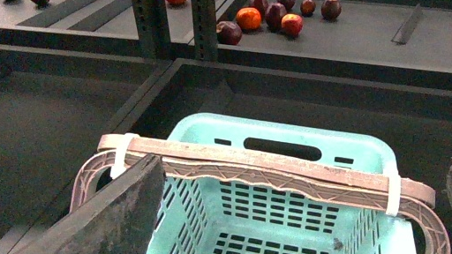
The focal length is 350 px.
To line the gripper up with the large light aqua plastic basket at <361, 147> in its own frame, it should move 109 mm right and 227 mm down.
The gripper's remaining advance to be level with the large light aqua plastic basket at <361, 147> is 283 mm.
